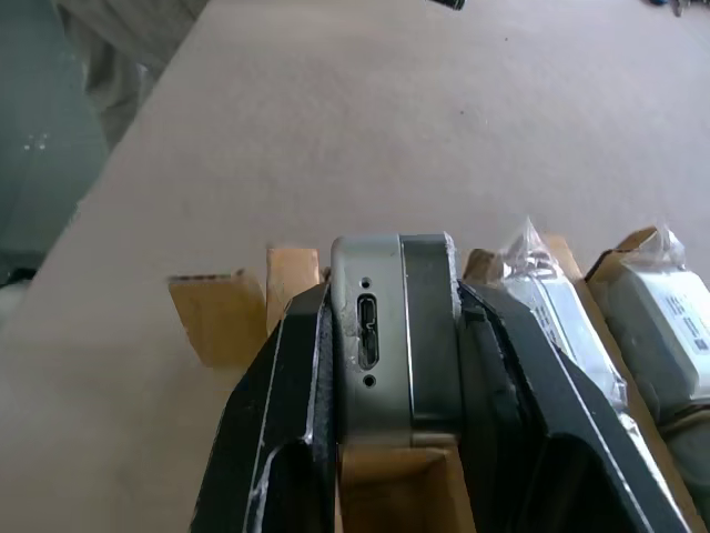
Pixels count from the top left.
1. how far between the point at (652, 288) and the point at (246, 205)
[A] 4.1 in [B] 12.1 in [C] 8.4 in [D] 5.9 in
D
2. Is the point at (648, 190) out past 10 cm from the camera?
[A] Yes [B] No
A
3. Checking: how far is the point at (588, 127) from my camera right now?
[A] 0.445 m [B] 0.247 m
B
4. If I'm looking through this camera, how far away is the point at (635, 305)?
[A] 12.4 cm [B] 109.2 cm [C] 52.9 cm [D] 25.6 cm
A
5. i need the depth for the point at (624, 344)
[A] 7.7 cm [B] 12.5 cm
B
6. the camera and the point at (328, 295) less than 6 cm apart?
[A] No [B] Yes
A
